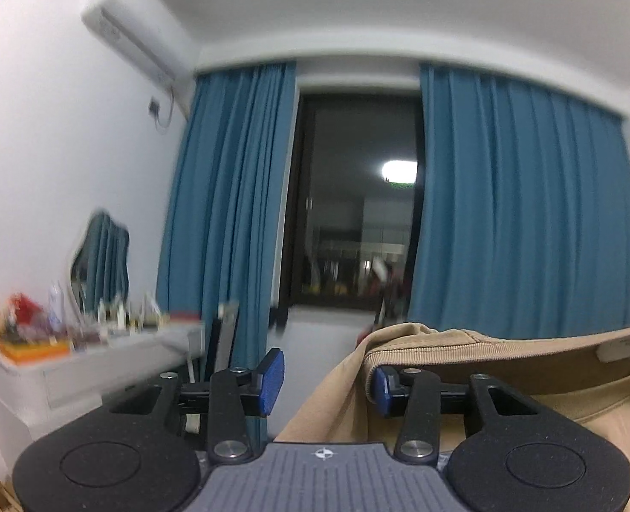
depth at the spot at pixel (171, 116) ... 1.833 m.
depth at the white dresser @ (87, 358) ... 0.893 m.
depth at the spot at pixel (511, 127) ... 1.517 m.
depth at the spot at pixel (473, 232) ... 1.518 m.
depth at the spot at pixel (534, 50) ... 1.376 m.
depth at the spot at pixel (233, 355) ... 1.753 m.
